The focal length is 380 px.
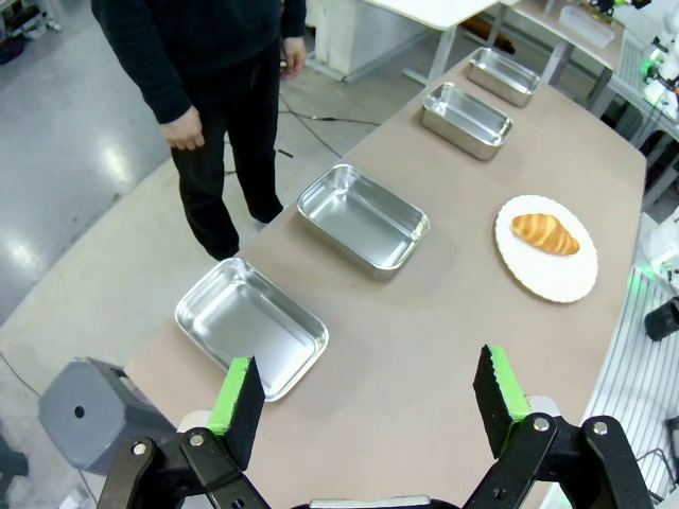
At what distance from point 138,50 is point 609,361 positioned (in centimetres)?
115.3

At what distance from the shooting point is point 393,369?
1.703ft

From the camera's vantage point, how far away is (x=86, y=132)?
1.886 m

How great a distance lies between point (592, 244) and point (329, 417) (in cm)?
58.3

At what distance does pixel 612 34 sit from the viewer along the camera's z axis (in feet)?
3.971

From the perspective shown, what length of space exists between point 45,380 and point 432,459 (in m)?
1.604

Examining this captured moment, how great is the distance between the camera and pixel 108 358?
1.333m

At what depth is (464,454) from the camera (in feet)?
1.528

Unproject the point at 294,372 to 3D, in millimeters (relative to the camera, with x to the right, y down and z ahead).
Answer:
(-61, 151, 499)

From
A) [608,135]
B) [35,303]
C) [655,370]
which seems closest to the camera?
[655,370]

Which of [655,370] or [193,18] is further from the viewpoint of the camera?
[655,370]

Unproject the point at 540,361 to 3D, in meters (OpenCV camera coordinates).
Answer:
(0.318, 0.160, 0.539)

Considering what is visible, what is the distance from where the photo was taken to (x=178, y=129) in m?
0.750

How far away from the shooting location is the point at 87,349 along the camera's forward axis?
4.384 feet

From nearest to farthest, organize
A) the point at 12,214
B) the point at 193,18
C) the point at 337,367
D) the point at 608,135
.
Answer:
the point at 337,367 → the point at 193,18 → the point at 608,135 → the point at 12,214

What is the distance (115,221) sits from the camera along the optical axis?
163.0 centimetres

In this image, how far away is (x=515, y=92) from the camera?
814 mm

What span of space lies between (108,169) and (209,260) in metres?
0.858

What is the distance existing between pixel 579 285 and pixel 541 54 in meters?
3.130

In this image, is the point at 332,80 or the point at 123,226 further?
the point at 332,80

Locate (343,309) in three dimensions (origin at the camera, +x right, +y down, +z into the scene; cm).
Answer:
(0.5, 7.1, 55.5)

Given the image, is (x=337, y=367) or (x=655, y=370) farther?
(x=655, y=370)

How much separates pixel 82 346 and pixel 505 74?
5.947ft
